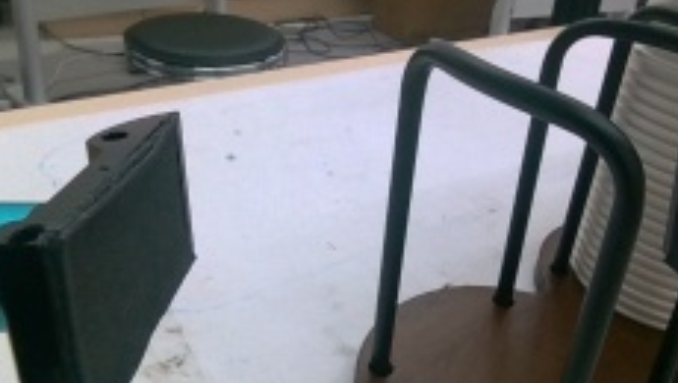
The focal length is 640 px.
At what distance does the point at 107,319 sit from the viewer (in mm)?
76

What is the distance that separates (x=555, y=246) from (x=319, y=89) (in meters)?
0.24

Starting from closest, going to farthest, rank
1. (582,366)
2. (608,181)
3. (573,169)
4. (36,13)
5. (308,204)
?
1. (582,366)
2. (608,181)
3. (308,204)
4. (573,169)
5. (36,13)

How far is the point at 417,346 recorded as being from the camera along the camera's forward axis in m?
0.23

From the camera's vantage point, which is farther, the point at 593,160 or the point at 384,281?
the point at 593,160

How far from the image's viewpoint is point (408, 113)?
0.17 metres

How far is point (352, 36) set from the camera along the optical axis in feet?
8.97

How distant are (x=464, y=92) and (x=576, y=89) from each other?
106 millimetres

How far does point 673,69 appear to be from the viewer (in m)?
0.21

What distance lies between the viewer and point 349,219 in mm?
325

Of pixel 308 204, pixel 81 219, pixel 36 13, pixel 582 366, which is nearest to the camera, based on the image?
pixel 81 219

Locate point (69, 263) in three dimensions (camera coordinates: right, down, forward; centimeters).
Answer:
(-2.8, 0.7, 6.8)

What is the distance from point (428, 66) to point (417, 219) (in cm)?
18.0

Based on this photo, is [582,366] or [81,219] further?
[582,366]

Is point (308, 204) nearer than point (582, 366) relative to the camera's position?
No

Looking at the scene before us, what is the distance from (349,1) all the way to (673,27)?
114.65 inches

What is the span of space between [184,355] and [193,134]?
0.612 feet

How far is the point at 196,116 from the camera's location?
0.42m

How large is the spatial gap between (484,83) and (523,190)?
106 millimetres

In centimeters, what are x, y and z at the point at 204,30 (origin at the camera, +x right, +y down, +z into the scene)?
(-27.2, -32.9, 130.0)

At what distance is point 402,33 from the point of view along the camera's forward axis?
2.72m

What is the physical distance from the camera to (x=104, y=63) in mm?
2249

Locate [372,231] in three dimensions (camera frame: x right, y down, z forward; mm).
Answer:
(17, 19, 318)
